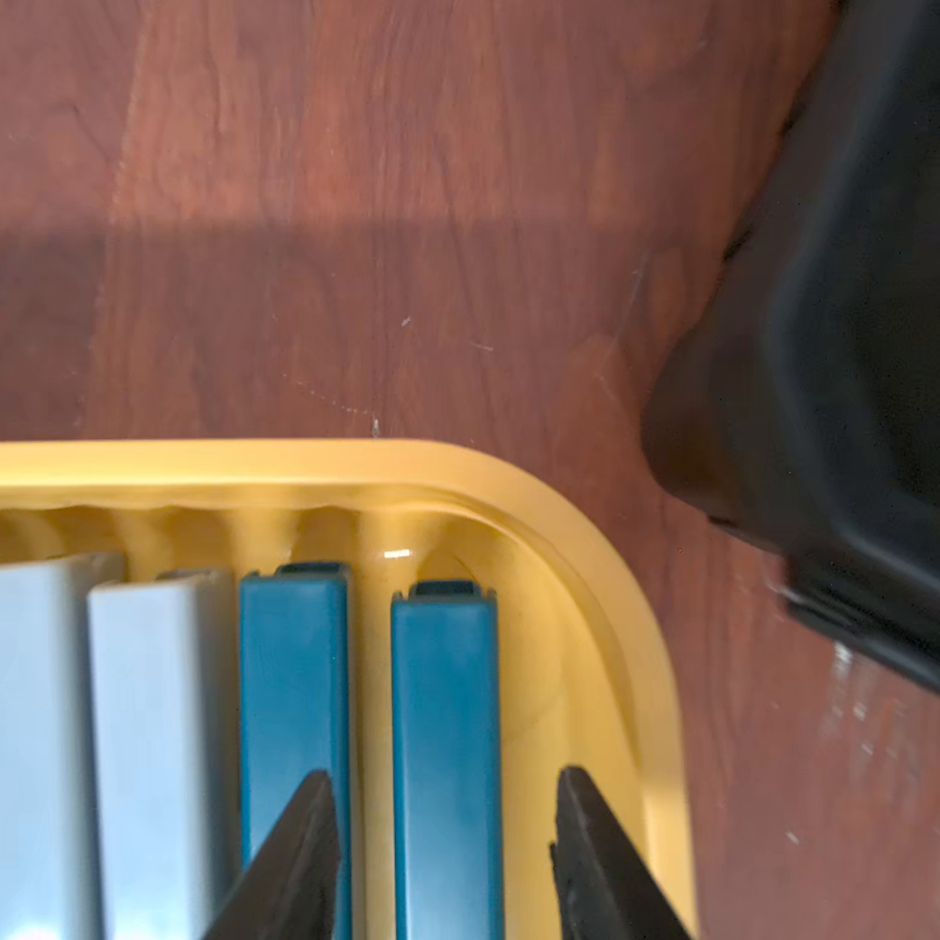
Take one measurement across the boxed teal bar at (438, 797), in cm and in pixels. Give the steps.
Actual size: about 2.7 cm
Endpoints: (393, 798), (500, 796)
Apparent size = sqrt((500 - 393)^2 + (798 - 796)^2) = 107 px
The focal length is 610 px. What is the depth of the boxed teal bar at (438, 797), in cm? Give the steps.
Depth = focal length * actual size / apparent size = 610 * 2.7 / 107 = 15.4 cm
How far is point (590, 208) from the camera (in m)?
0.190
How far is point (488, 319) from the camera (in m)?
0.189
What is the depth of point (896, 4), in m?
0.074
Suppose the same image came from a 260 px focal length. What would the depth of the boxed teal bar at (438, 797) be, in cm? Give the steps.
Depth = focal length * actual size / apparent size = 260 * 2.7 / 107 = 6.6 cm
